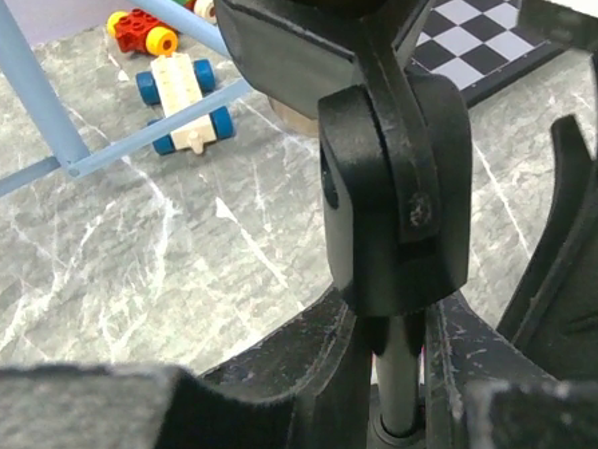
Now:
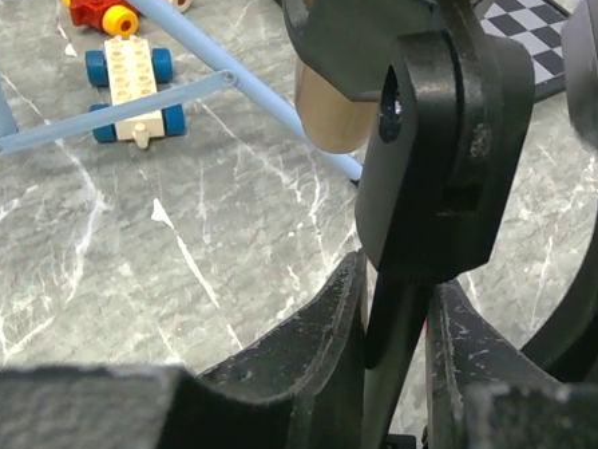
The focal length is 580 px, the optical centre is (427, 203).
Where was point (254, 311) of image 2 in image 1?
[319, 287]
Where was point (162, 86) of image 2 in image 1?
[207, 94]
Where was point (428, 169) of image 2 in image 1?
moved
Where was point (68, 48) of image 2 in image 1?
[121, 74]
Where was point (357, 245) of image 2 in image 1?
hidden
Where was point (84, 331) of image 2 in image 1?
[174, 322]
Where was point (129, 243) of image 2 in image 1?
[200, 240]
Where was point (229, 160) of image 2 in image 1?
[278, 152]
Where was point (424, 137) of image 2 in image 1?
moved
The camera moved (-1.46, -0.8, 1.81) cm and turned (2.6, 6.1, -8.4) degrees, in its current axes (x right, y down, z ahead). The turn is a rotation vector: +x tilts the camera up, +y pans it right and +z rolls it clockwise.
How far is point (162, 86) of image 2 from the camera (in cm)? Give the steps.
In image 1: (207, 94)
Lens distortion: small
With the camera's turn undone = (207, 94) rotated by (-2.6, -6.1, 8.4) degrees = (153, 80)
Disparity in x = 153 - 162 = -9 px, too small to triangulate
Estimated depth ≈ 48.1 cm
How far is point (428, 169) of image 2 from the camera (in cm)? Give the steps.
In image 1: it moved, so can't triangulate
Estimated depth ≈ 8.3 cm
